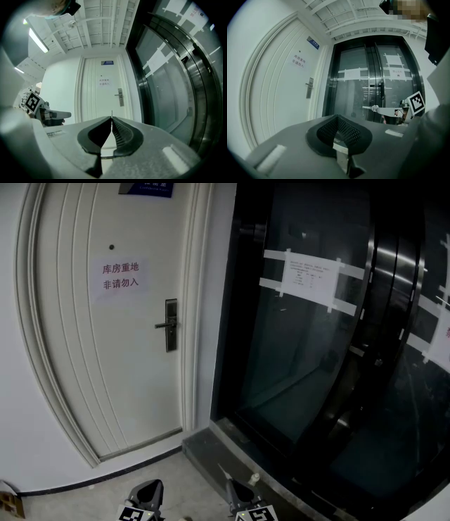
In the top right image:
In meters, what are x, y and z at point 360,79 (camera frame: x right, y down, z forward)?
(0.399, -0.190, 0.945)

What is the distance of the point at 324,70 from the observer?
1.016 meters

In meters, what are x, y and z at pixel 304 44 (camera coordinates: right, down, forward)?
(-0.525, -0.697, 0.600)

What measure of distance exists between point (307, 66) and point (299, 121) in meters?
0.860

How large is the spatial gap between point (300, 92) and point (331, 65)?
84.0 cm

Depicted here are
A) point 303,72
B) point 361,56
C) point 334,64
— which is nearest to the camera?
point 303,72

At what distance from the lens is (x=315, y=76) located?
873mm

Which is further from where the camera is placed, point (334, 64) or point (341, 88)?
point (334, 64)

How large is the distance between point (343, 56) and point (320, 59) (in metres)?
0.600

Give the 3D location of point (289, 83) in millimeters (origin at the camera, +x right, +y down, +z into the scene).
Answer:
(-605, -78, 537)

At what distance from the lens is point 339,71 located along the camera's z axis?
46.37 inches

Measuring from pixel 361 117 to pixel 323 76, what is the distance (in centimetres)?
99.7

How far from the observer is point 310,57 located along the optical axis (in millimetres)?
754

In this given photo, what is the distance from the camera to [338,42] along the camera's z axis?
1.234 meters

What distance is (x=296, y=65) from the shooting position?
58.6cm

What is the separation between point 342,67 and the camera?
116.0cm

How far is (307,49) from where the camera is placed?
0.669 m

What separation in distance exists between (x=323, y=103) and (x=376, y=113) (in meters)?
0.959

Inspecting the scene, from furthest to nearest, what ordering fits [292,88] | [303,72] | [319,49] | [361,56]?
[361,56] → [319,49] → [303,72] → [292,88]

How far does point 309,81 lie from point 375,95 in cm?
106.2

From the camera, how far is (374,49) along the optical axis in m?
0.870

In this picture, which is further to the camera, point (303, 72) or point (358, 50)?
point (358, 50)
